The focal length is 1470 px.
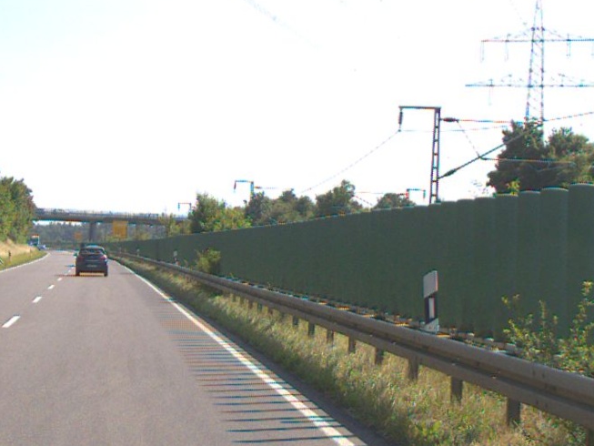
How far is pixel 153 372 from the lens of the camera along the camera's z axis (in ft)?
58.7

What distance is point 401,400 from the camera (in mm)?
14914

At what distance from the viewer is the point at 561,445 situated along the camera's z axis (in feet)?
35.8

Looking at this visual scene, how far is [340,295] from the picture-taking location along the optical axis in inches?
838

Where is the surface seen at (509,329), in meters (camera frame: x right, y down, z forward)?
(1.78, 0.86, 12.62)

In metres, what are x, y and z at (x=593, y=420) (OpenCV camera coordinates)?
(1.85, 1.18, 9.46)

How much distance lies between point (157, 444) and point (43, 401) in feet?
10.6

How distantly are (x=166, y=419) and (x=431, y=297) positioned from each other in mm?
2762

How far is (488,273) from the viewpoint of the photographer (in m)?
13.4

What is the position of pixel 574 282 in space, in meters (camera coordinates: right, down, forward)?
(1.97, 0.40, 10.75)

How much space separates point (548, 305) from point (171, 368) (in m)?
8.31

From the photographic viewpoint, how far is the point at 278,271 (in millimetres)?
28658

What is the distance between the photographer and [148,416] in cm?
1332

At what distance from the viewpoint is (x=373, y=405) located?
1444cm

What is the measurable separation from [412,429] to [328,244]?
10.0 meters

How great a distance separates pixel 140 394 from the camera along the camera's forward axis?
1525 centimetres
